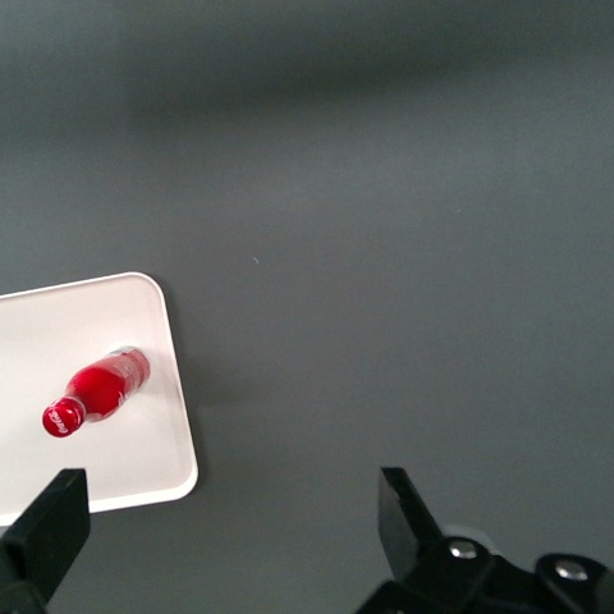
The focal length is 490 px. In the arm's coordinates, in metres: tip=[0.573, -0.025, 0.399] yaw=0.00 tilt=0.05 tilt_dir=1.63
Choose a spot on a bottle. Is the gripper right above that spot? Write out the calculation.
Bottle: at (101, 386)
Where the gripper would land: (253, 327)
Gap right in the picture ~ -0.128 m
Gap up in the picture ~ -0.033 m
Picture right, in the arm's axes = (cos(yaw), sin(yaw)) = (cos(0.00), sin(0.00)) = (1.000, 0.000)
Picture up, in the arm's axes = (-sin(yaw), cos(yaw)) = (0.000, 1.000)
Move = gap right * picture right + gap up * picture up = -0.128 * (1.000, 0.000) + (-0.033) * (0.000, 1.000) = (-0.128, -0.033) m
New position = tip + move = (0.573, -0.025) + (-0.128, -0.033) = (0.445, -0.058) m
Length of the move = sqrt((-0.128)**2 + (-0.033)**2) = 0.132 m
Lined up (within 0.02 m)? 0.132 >= 0.02, so no
